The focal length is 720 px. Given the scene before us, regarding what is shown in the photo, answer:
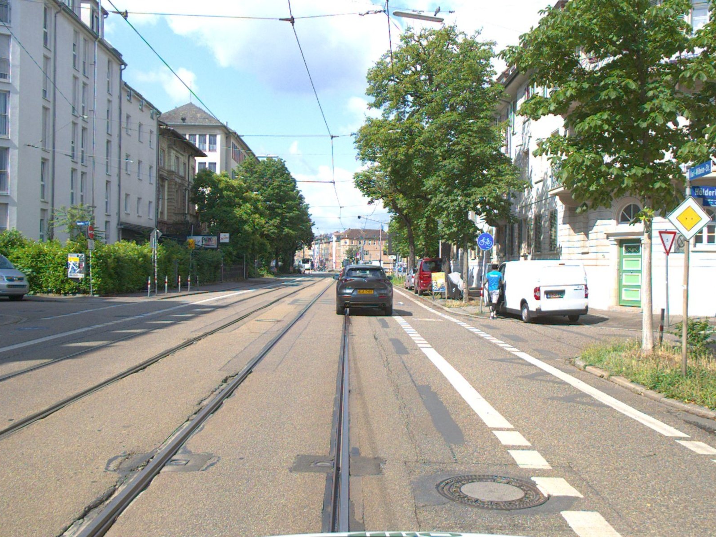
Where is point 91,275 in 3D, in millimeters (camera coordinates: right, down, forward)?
(-11719, 292, 31966)

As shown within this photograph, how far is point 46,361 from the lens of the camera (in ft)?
37.1

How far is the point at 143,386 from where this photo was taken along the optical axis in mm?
9031

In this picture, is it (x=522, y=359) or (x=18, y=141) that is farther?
(x=18, y=141)

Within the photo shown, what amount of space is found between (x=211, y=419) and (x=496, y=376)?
4.56m

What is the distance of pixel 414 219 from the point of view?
5295 cm

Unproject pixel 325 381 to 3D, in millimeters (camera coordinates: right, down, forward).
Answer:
(-433, 1426, 9578)

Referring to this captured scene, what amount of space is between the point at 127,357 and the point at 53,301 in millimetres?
20305

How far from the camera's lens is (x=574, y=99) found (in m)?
12.1

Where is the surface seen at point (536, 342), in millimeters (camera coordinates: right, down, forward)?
(3815, 1514, 15420)

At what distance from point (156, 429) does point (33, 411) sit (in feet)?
5.66

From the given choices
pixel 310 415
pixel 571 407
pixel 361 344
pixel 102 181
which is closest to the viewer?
pixel 310 415

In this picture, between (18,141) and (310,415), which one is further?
(18,141)

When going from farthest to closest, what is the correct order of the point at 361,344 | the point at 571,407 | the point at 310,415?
the point at 361,344, the point at 571,407, the point at 310,415

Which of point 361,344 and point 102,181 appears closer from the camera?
point 361,344

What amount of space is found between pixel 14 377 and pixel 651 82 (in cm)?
1038

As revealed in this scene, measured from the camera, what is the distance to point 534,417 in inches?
291

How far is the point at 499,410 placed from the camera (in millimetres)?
7770

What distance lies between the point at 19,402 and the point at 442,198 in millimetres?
29987

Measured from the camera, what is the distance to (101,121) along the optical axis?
161ft

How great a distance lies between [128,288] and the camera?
3577cm

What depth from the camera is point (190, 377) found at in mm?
9763

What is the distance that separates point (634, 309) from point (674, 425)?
18667 millimetres
